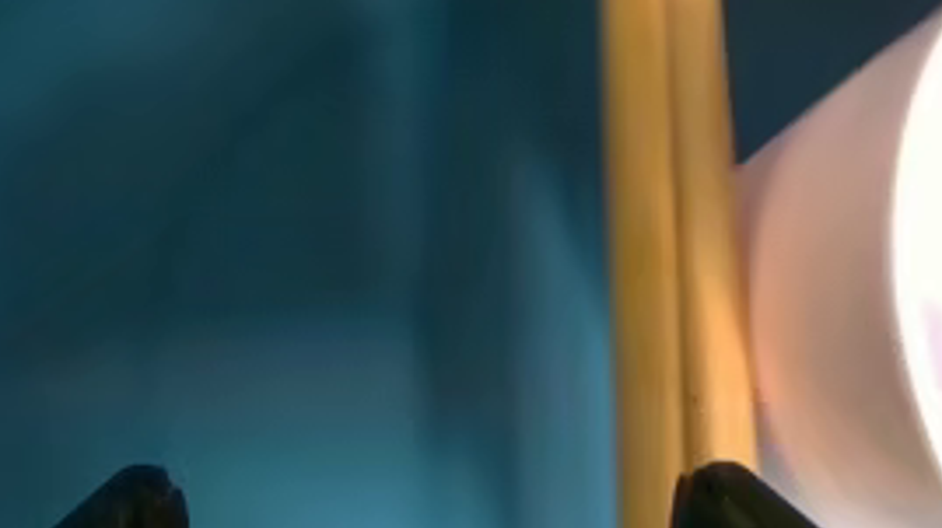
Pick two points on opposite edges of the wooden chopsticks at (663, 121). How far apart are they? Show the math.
Physical size ≈ 1.4 cm
Edges: (603, 123), (729, 119)
Size in pixels = √((729 − 603)² + (123 − 119)²) = 126 px
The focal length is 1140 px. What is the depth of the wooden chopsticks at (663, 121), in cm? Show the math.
Depth = focal length × physical size ÷ size in pixels = 1140 × 1.4 ÷ 126 = 12.7 cm
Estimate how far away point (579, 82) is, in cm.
18.1
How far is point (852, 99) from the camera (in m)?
0.116
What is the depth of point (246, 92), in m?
0.173
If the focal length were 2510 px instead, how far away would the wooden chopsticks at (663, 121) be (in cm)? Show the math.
Depth = focal length × physical size ÷ size in pixels = 2510 × 1.4 ÷ 126 = 27.9 cm
